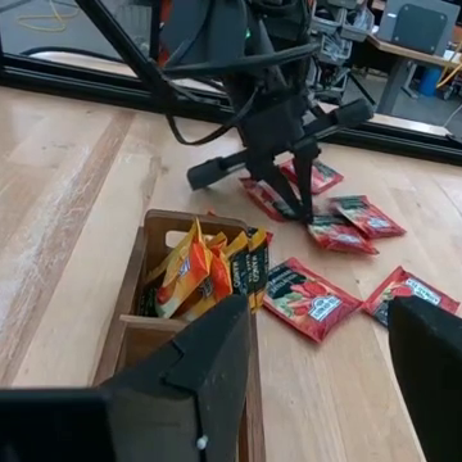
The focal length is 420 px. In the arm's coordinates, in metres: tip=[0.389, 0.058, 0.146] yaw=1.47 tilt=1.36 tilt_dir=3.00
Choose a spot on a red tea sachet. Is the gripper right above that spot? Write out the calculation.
Red tea sachet: at (307, 300)
Where the gripper would land: below the picture
Error right in the picture ~ 0.039 m
Error up in the picture ~ 0.163 m
Picture right, in the arm's axes = (cos(yaw), sin(yaw)) = (cos(1.47), sin(1.47)) = (0.101, 0.995)
Picture up, in the arm's axes = (-sin(yaw), cos(yaw)) = (-0.995, 0.101)
Move = error right * picture right + error up * picture up = 0.039 * (0.101, 0.995) + 0.163 * (-0.995, 0.101) = (-0.158, 0.055) m
Target = tip + move = (0.389, 0.058) + (-0.158, 0.055) = (0.231, 0.113) m
Distance to move = sqrt((-0.158)**2 + 0.055**2) = 0.167 m
Lined up (within 0.02 m)? 0.167 >= 0.02, so no
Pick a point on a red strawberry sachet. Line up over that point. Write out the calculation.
Red strawberry sachet: at (361, 212)
Where the gripper would land: below the picture
Error right in the picture ~ 0.108 m
Error up in the picture ~ 0.316 m
Picture right, in the arm's axes = (cos(yaw), sin(yaw)) = (cos(1.47), sin(1.47)) = (0.101, 0.995)
Picture up, in the arm's axes = (-sin(yaw), cos(yaw)) = (-0.995, 0.101)
Move = error right * picture right + error up * picture up = 0.108 * (0.101, 0.995) + 0.316 * (-0.995, 0.101) = (-0.304, 0.139) m
Target = tip + move = (0.389, 0.058) + (-0.304, 0.139) = (0.085, 0.197) m
Distance to move = sqrt((-0.304)**2 + 0.139**2) = 0.334 m
Lined up to begin with (within 0.02 m)? 0.334 >= 0.02, so no
